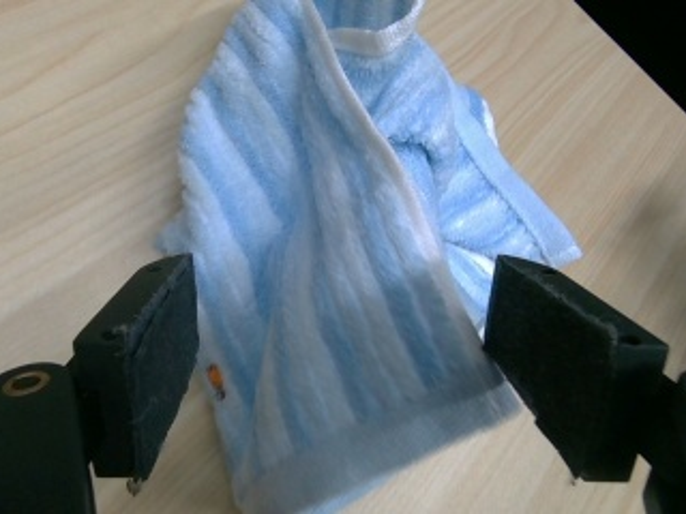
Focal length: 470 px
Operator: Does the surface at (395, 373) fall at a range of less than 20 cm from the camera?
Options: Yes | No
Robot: Yes
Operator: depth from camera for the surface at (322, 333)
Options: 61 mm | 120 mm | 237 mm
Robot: 120 mm
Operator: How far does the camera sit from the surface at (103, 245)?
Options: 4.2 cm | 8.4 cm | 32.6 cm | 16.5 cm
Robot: 16.5 cm
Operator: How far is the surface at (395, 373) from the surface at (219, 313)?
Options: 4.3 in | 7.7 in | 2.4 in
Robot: 2.4 in
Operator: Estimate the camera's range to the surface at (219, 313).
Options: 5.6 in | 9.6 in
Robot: 5.6 in
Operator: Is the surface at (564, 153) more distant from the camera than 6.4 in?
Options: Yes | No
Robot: Yes
